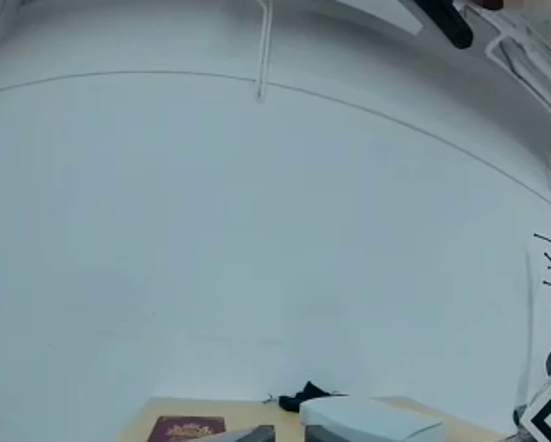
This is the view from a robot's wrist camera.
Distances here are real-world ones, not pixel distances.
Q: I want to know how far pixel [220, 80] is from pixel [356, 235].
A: approx. 916 millimeters
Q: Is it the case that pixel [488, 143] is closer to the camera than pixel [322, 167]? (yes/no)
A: no
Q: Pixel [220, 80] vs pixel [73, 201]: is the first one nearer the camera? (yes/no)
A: no
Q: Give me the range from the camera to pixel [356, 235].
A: approx. 1027 millimeters
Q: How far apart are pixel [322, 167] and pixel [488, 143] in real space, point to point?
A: approx. 1407 millimeters
